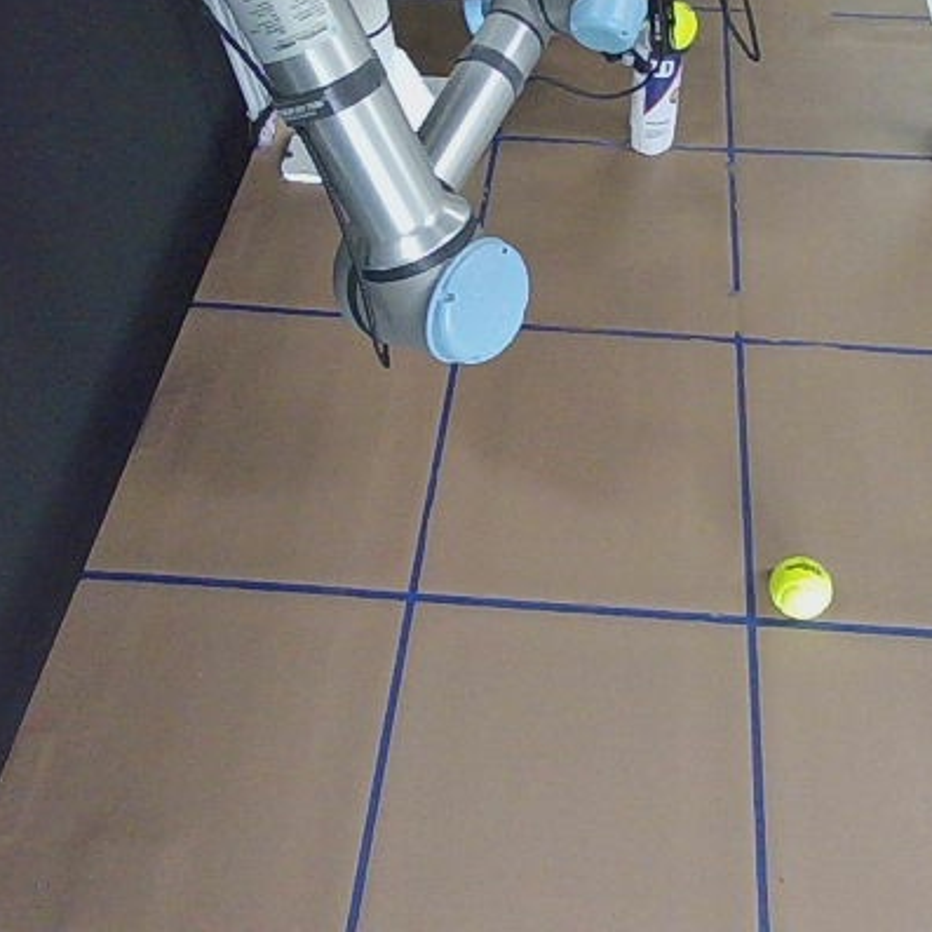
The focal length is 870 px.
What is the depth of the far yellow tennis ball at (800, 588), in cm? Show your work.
True size: about 6.8 cm
Edge pixels: (778, 566), (821, 609)
Size in the image = sqrt((821 - 778)^2 + (609 - 566)^2) = 61 px
Depth = focal length * true size / size in the image = 870 * 6.8 / 61 = 97.0 cm
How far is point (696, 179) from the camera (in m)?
1.421
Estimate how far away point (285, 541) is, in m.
1.061
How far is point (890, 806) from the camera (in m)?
0.895
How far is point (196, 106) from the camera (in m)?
1.437
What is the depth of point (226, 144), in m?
1.582
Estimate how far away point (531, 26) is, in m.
0.984
